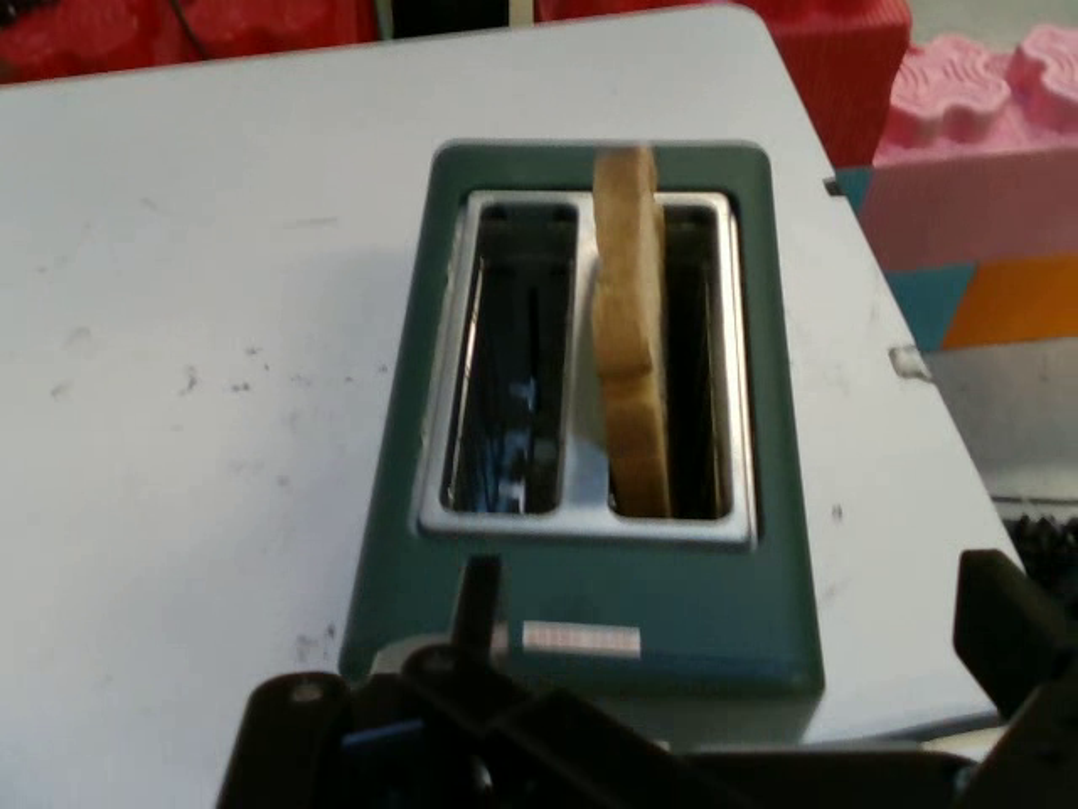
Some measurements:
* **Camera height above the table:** 40.8cm
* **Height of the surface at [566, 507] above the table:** 16.1cm
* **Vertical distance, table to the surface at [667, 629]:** 16.0cm
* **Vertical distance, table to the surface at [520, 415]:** 7.2cm
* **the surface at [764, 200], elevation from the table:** 15.7cm
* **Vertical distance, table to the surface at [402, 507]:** 15.8cm
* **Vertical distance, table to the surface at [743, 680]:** 15.7cm
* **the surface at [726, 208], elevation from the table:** 16.0cm
